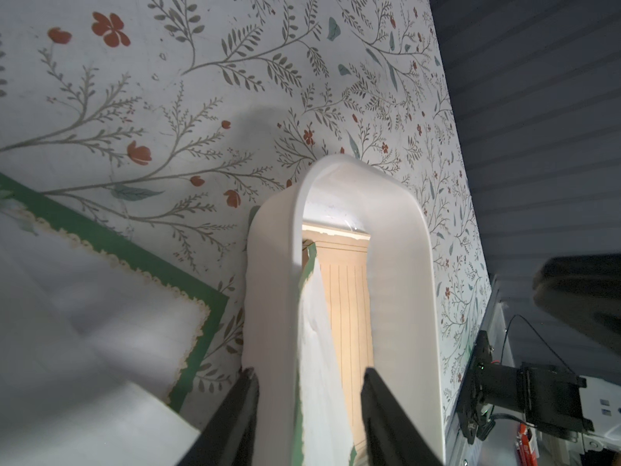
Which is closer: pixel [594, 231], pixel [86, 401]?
pixel [86, 401]
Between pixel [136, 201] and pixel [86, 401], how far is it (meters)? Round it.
approx. 0.08 m
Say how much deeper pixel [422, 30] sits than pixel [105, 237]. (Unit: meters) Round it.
approx. 0.35 m
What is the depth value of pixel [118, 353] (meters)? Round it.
approx. 0.12 m
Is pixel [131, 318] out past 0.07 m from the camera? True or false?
true
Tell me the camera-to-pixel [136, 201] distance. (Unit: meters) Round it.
approx. 0.13 m
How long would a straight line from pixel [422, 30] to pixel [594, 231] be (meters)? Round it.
approx. 0.51 m
